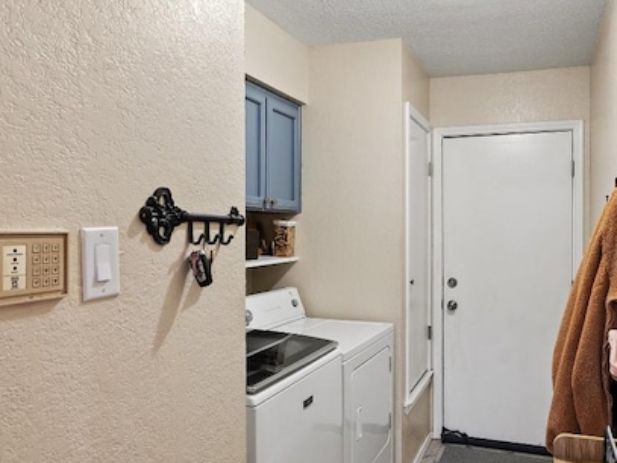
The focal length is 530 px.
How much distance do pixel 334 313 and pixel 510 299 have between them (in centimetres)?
118

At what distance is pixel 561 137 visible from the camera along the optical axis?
124 inches

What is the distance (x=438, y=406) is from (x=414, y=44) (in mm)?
2267

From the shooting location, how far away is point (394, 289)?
2.78m

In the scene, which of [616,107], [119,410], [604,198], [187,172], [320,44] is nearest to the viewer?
[119,410]

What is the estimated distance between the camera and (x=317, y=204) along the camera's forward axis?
2.96 m

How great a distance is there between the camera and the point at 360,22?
255cm

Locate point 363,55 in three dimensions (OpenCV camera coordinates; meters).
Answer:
(0.29, -0.93, 2.81)

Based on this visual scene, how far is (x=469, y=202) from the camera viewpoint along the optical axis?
336cm

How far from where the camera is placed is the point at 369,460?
2.36 meters

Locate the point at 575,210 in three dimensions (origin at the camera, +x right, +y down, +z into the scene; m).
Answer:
(1.62, -0.13, 3.11)

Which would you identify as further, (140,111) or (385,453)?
(385,453)

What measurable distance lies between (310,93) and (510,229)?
4.92 ft

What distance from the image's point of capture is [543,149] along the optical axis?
10.5 feet

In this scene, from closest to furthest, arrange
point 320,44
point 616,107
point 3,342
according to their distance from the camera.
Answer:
point 3,342 → point 616,107 → point 320,44

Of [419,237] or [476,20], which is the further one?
[419,237]

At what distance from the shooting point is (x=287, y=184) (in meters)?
2.84

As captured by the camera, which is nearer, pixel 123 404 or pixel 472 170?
pixel 123 404

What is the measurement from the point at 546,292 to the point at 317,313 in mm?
1439

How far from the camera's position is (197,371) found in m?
1.24

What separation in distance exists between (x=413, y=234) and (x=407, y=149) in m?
0.50

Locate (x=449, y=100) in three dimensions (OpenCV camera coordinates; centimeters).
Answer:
(92, -85, 341)

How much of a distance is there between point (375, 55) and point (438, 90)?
81cm
